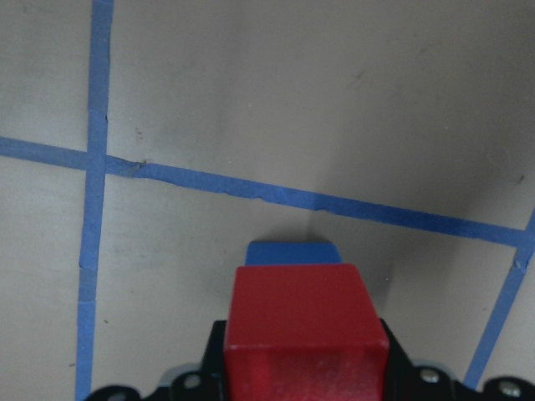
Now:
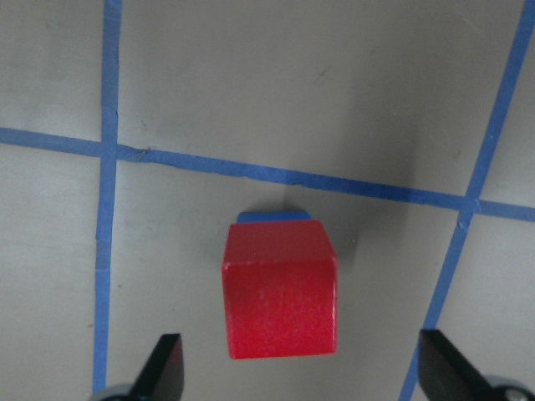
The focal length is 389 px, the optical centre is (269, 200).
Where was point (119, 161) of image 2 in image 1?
[108, 176]
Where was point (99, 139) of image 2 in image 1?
[84, 149]
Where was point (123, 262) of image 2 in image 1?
[110, 294]
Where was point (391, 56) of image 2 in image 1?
[445, 57]
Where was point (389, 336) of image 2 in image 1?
hidden
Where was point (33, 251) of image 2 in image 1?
[5, 277]
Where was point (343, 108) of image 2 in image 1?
[383, 119]
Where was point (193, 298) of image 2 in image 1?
[192, 339]
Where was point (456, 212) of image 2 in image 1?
[513, 249]
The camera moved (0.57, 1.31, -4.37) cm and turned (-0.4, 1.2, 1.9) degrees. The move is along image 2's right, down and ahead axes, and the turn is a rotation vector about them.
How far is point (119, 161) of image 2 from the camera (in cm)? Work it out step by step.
Same point in image 1: (108, 176)
Lens distortion: small
With the camera's turn undone = (108, 176) rotated by (0.4, -1.2, -1.9) degrees = (98, 179)
Disparity in x = 98 - 119 = -21 px
Pixels from centre = 98 - 269 = -171 px
Depth = (focal length * move right - pixels from centre * move ahead) / disparity = (389 * 0.57 - (-171) * (-4.37)) / (-21) = (221.73 - 747.27) / (-21) = -525.54 / (-21) = 25.0 cm
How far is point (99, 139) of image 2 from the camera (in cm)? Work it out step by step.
Same point in image 1: (84, 149)
Lens distortion: small
With the camera's turn undone = (84, 149) rotated by (0.4, -1.2, -1.9) degrees = (72, 152)
Disparity in x = 72 - 99 = -27 px
Pixels from centre = 72 - 269 = -197 px
Depth = (focal length * move right - pixels from centre * move ahead) / disparity = (389 * 0.57 - (-197) * (-4.37)) / (-27) = (221.73 - 860.89) / (-27) = -639.16 / (-27) = 23.7 cm
